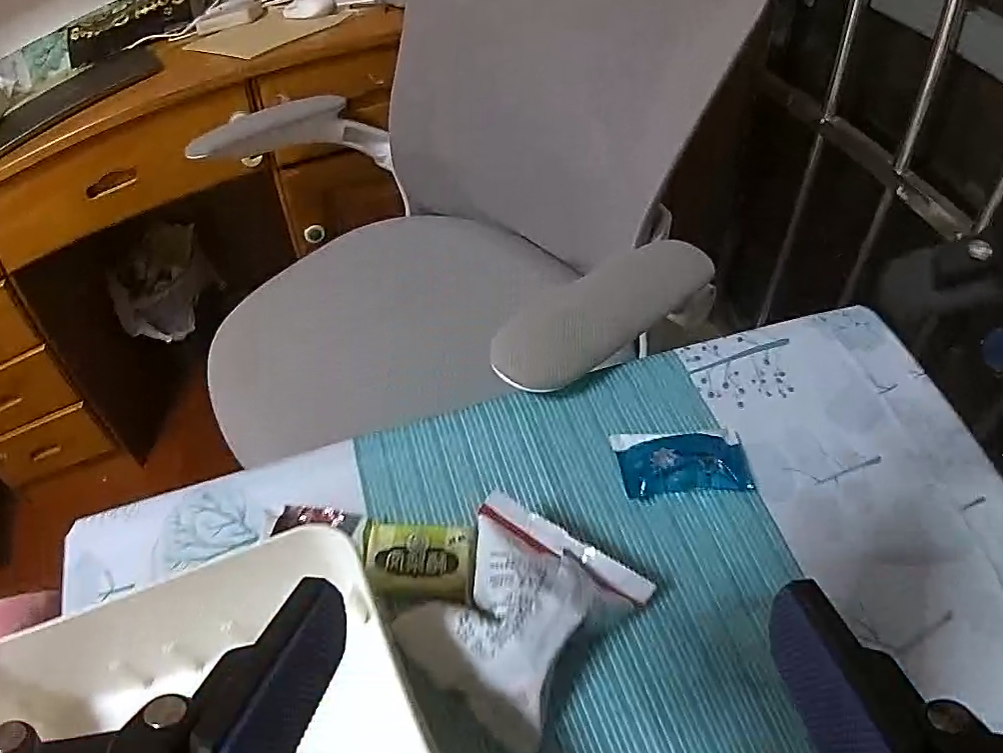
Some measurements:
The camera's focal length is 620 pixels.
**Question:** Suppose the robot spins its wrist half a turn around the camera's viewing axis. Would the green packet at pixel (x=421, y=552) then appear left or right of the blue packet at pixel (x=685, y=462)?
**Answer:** right

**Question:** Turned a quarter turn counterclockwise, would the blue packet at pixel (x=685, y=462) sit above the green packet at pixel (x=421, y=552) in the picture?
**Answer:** yes

